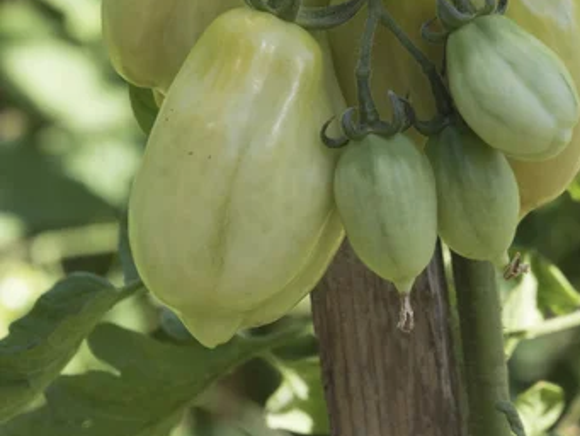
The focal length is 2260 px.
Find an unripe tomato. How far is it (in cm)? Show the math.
Pixel: (238, 179)
Edge pixels: (211, 343), (266, 16)
Apparent span = √((266 − 211)² + (343 − 16)²) = 332 px
Physical span ≈ 8.3 cm
Depth = focal length × physical span / apparent span = 2260 × 8.3 / 332 = 56.5 cm
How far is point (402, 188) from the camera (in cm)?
55.8
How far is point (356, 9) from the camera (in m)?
0.584
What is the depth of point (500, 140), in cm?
56.4
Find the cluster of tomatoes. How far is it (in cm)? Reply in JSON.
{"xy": [291, 80], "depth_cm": 57.2}
